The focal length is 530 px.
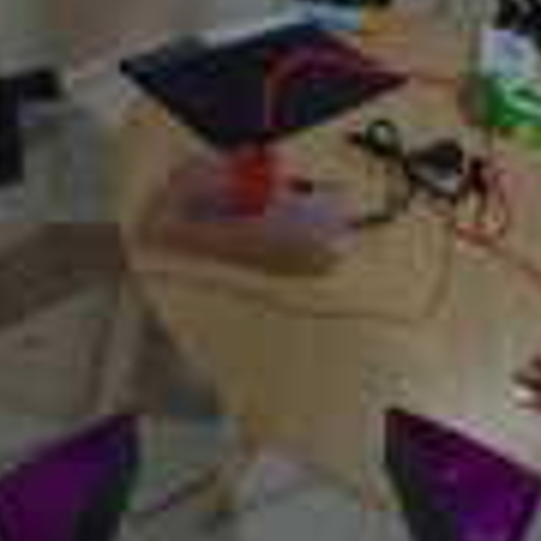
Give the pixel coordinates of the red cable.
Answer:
(525, 267)

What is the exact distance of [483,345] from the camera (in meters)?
0.41

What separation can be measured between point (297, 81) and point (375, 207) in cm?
23.5

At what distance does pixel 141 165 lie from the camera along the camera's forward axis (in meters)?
0.51

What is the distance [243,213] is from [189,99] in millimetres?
227

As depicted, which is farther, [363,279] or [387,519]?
[387,519]

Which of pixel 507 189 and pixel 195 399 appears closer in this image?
pixel 507 189

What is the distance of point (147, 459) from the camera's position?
43.51 inches

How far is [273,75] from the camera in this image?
2.108 feet

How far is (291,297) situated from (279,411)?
102 millimetres

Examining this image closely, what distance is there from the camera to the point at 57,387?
2.437 ft

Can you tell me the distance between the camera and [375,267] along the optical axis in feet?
1.50

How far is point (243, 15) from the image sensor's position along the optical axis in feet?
6.89

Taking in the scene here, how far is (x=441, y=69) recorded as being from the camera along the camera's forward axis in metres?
0.74

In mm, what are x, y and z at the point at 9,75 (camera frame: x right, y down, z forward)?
(-1062, -769, 1832)

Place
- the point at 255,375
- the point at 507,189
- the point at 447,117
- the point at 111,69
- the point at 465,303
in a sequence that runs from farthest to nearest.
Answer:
the point at 111,69 → the point at 447,117 → the point at 507,189 → the point at 465,303 → the point at 255,375

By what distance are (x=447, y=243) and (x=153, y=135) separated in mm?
326

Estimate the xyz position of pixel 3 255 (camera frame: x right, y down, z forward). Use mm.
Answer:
(-495, -19, 887)
